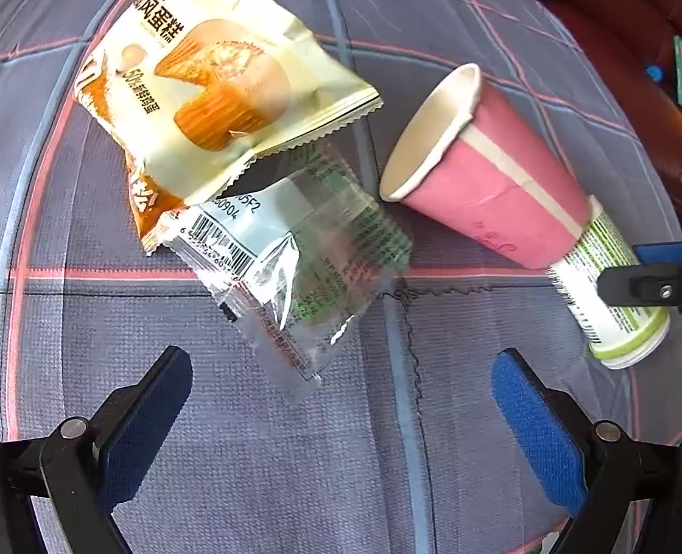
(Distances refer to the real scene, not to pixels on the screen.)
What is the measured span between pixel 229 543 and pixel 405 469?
0.251 ft

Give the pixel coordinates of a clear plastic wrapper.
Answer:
(298, 259)

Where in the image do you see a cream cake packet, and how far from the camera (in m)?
[222, 86], 0.120 m

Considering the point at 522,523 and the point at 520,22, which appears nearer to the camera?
the point at 522,523

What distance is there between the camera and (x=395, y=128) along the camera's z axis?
0.653ft

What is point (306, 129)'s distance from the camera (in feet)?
0.430

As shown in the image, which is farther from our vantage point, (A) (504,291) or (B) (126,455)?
(A) (504,291)

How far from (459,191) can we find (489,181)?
1.2cm

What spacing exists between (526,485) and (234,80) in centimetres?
22.3

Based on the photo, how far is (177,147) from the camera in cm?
11.8

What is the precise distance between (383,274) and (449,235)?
55 mm

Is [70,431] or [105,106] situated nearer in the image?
[70,431]

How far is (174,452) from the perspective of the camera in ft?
0.386

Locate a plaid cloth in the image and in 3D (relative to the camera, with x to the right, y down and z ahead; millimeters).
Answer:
[289,494], at (-19, 82, 124)

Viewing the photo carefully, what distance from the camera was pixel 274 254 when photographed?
0.382 feet

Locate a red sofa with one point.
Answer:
[636, 13]

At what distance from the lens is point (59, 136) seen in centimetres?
14.2

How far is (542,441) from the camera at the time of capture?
0.075 meters

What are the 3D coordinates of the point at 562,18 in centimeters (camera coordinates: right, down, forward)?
(50.7, -57.0, 58.3)

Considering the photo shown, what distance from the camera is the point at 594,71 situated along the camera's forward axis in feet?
1.139

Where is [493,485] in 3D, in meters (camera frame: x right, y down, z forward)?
(0.071, 0.099, 0.146)
